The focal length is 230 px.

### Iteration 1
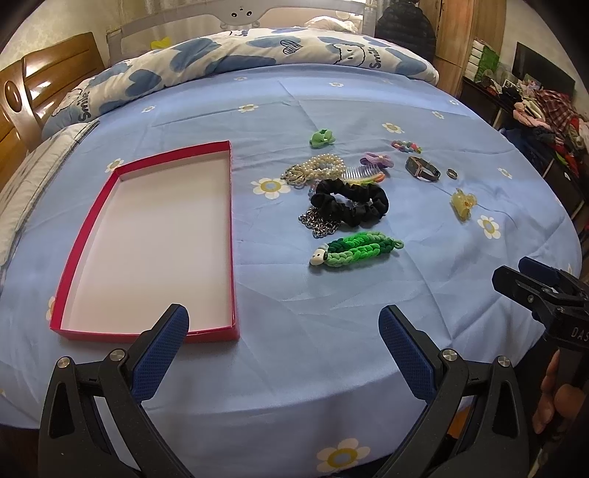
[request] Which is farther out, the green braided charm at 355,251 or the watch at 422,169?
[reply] The watch.
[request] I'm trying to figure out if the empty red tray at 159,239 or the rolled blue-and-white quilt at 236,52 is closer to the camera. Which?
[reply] The empty red tray.
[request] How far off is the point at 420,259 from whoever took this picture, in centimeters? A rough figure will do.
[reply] 21 cm.

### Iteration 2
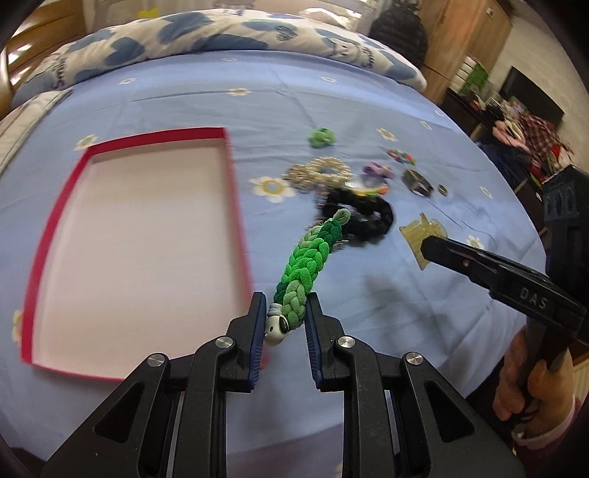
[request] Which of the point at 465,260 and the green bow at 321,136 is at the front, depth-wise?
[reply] The point at 465,260.
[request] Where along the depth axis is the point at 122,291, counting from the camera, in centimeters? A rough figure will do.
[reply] 15 cm.
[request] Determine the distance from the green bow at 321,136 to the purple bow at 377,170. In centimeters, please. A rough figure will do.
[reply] 10 cm.

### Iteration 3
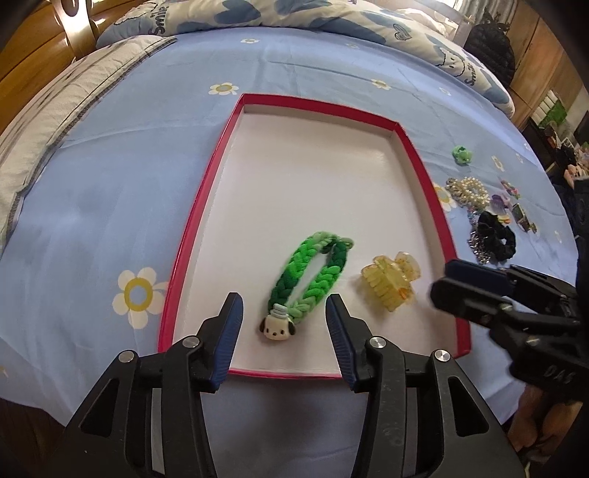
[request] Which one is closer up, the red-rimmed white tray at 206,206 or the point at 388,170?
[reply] The red-rimmed white tray at 206,206.
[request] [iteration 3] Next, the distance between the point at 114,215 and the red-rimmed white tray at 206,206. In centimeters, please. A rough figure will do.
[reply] 9 cm.
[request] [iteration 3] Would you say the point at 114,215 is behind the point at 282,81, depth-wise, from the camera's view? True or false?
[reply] False.

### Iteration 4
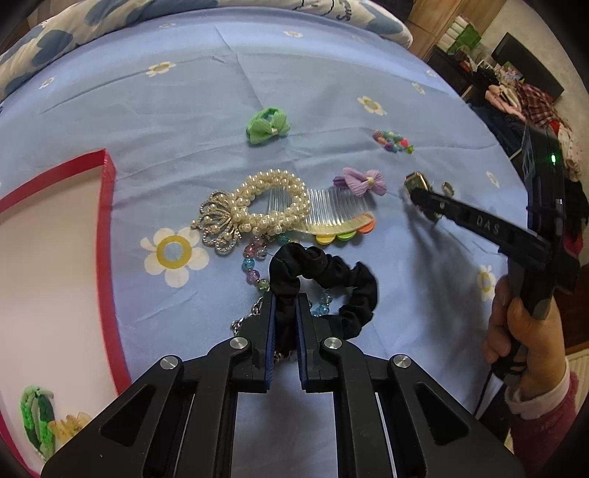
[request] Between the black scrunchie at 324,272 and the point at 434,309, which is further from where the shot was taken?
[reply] The point at 434,309.
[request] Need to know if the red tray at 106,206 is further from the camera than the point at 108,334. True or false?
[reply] True.
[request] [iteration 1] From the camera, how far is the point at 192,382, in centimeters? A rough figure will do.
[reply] 14 cm.
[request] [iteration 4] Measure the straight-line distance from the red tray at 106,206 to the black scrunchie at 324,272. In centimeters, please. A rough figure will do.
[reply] 17 cm.
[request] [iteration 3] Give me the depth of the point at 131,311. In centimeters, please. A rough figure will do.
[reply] 13 cm.
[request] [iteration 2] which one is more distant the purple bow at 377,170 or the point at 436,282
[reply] The purple bow at 377,170.
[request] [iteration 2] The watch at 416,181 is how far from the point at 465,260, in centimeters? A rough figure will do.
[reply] 23 cm.
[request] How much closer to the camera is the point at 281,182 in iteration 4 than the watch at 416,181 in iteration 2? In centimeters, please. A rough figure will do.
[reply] 14 cm.
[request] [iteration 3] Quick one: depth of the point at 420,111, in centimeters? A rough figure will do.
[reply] 33 cm.
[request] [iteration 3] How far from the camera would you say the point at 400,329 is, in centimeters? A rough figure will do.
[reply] 15 cm.
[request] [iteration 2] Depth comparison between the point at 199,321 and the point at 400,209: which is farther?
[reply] The point at 400,209.
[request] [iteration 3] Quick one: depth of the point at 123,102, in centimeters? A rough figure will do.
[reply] 26 cm.
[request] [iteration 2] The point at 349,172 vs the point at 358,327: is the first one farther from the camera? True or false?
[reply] True.
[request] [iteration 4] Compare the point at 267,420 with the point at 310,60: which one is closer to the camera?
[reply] The point at 267,420.
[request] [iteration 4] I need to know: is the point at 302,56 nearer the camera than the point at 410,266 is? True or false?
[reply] False.
